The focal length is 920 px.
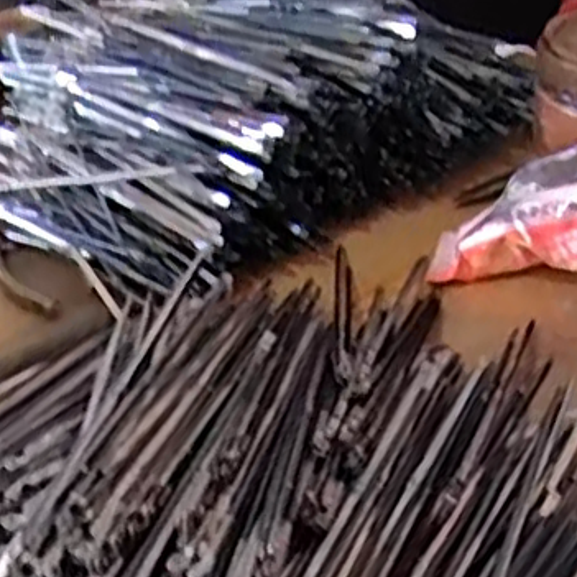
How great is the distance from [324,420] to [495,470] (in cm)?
7.5

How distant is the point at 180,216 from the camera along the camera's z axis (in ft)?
1.75

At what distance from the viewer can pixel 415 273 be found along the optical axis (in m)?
0.54

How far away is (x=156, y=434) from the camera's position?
331 millimetres

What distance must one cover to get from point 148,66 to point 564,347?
0.30m

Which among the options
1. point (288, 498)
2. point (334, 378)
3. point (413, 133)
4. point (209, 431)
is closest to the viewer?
point (288, 498)

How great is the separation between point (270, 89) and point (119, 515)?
0.30 metres

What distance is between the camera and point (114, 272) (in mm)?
528

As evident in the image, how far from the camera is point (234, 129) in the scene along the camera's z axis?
0.52m

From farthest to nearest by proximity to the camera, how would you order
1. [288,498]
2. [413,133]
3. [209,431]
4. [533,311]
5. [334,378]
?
[413,133] > [533,311] > [334,378] > [209,431] > [288,498]

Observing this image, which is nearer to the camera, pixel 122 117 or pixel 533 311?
pixel 533 311

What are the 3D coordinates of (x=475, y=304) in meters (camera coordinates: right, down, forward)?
(0.104, 0.009, 0.510)

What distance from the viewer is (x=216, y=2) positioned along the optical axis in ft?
1.99

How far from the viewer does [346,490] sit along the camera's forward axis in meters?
0.33

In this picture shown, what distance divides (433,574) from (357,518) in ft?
0.11

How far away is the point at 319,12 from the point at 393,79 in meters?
0.07

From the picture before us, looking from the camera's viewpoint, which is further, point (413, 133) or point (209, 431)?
point (413, 133)

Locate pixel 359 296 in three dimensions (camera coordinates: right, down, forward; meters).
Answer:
(0.040, 0.005, 0.517)

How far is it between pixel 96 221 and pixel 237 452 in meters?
0.26

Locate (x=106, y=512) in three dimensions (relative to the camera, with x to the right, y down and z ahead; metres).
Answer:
(-0.058, 0.071, 0.297)

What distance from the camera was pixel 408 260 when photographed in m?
0.55

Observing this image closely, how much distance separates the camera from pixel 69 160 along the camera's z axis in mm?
596

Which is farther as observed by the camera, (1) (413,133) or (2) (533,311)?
(1) (413,133)
